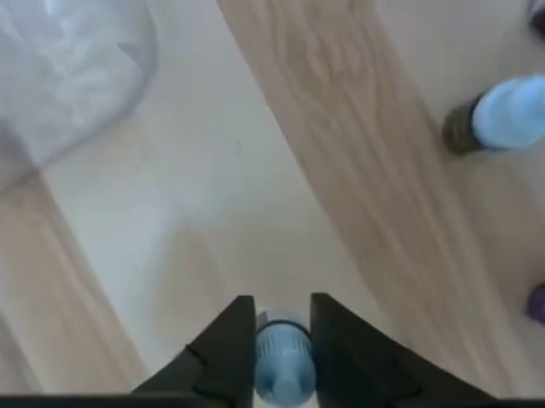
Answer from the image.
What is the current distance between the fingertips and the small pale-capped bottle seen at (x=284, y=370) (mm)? 25
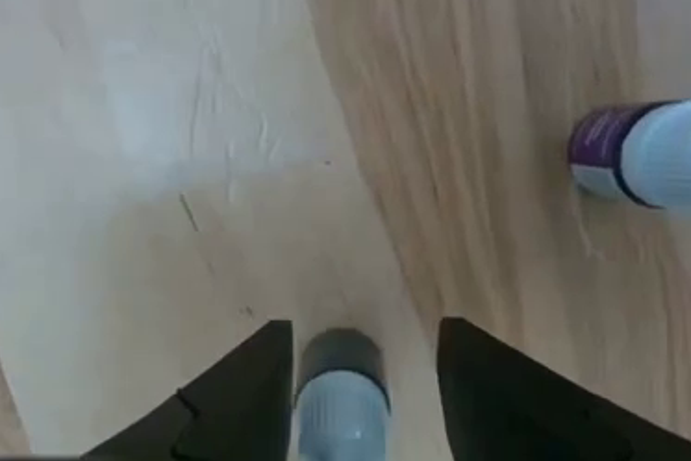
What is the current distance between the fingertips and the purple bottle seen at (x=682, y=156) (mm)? 59
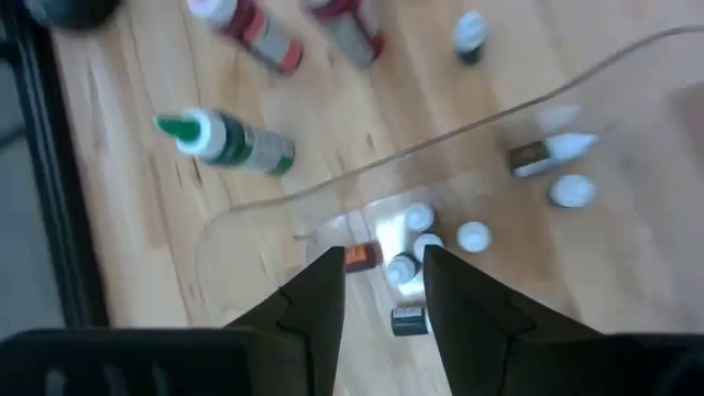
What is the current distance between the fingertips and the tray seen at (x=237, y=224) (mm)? 229
